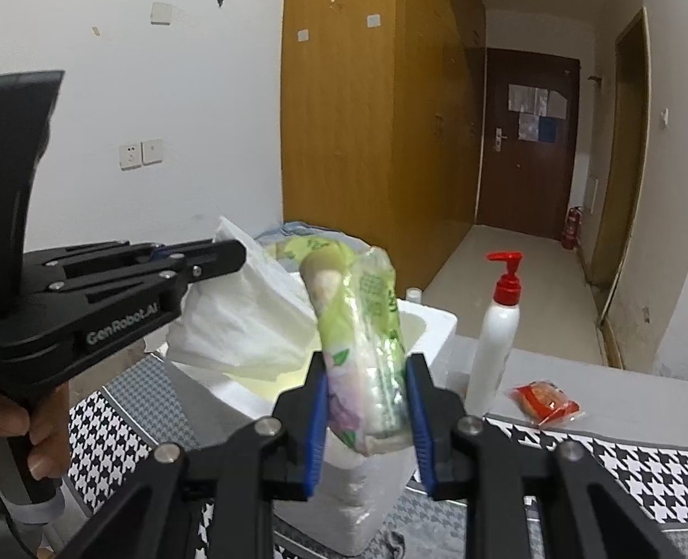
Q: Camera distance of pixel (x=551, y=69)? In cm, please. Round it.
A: 252 centimetres.
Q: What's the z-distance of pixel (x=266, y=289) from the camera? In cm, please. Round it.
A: 21 centimetres.
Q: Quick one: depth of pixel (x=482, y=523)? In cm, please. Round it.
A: 5 centimetres.
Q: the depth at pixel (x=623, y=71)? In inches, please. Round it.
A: 57 inches.
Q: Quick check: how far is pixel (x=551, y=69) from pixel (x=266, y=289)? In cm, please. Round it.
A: 384 centimetres.
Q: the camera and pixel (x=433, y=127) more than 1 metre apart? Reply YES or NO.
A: YES.
